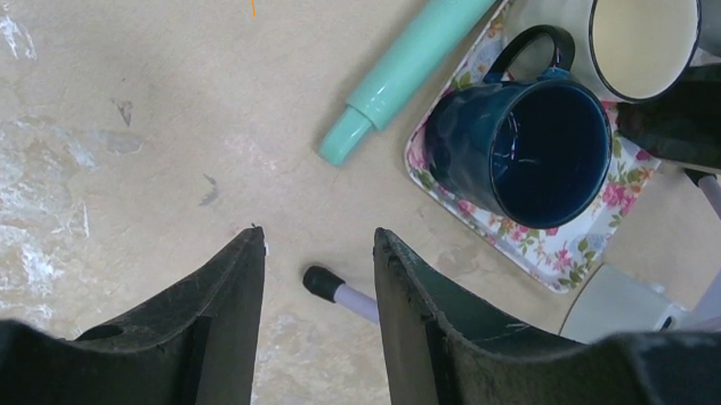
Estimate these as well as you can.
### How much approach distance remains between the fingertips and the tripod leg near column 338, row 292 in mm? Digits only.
88

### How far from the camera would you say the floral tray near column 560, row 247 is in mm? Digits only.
421

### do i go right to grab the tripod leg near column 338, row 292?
Yes.

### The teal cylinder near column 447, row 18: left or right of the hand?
right

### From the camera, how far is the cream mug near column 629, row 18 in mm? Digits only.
341

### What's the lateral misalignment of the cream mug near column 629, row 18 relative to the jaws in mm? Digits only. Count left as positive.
-215

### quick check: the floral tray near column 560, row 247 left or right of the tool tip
right

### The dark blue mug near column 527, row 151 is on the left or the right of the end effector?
right

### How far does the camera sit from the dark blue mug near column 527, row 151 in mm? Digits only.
356

